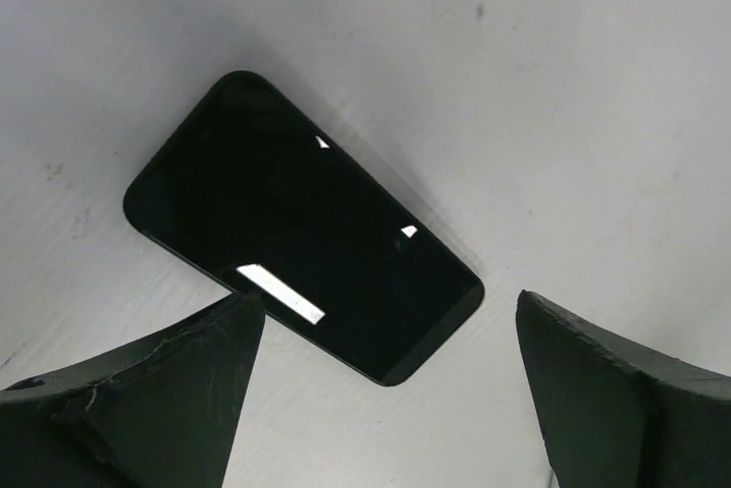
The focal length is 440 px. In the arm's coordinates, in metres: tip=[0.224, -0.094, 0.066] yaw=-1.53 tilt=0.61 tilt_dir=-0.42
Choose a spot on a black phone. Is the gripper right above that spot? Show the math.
Black phone: pixel (251, 197)
Where the gripper would land: (359, 261)
Offset right in the image ≈ -0.041 m
Offset up in the image ≈ 0.030 m
Image right, in the arm's axes = (cos(yaw), sin(yaw)) = (cos(-1.53), sin(-1.53)) = (0.041, -0.999)
Image up, in the arm's axes = (-sin(yaw), cos(yaw)) = (0.999, 0.041)
Move = offset right × image right + offset up × image up = -0.041 × (0.041, -0.999) + 0.030 × (0.999, 0.041) = (0.028, 0.042) m
Target = tip + move = (0.224, -0.094) + (0.028, 0.042) = (0.252, -0.052) m
Distance to move = √(0.028² + 0.042²) = 0.050 m
Lined up (within 0.02 m)? 0.050 ≥ 0.02, so no
